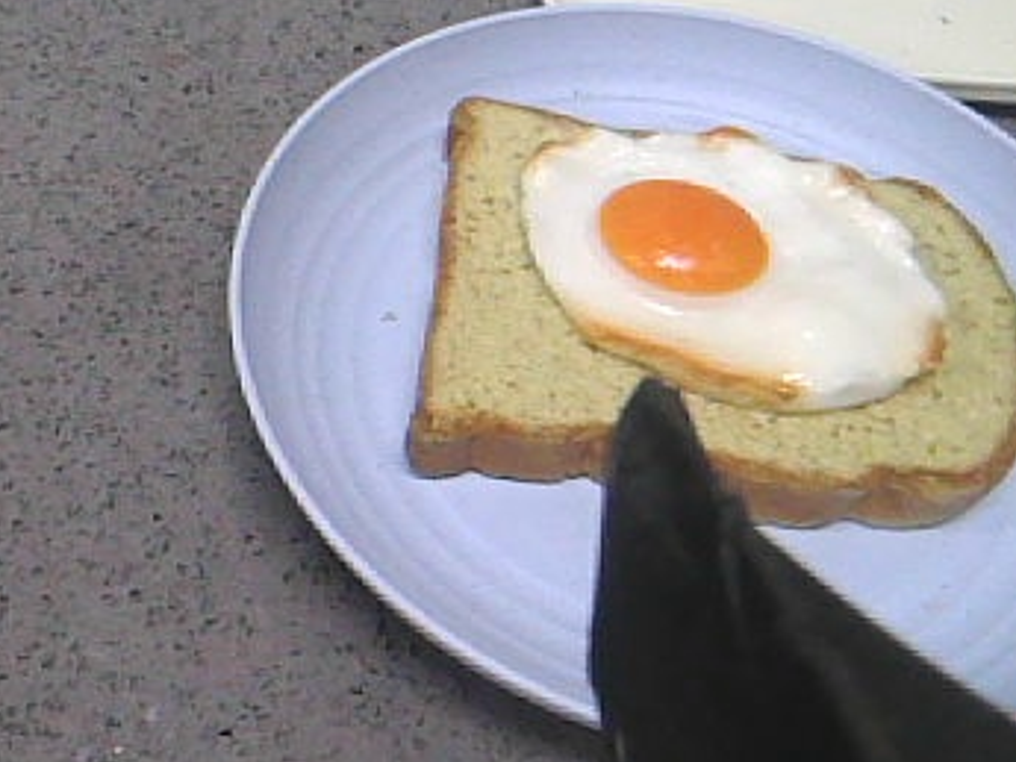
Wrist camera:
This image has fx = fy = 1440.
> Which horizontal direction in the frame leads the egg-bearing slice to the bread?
Left
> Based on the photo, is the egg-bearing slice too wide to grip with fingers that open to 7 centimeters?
Yep
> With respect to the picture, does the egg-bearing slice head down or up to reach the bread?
Down
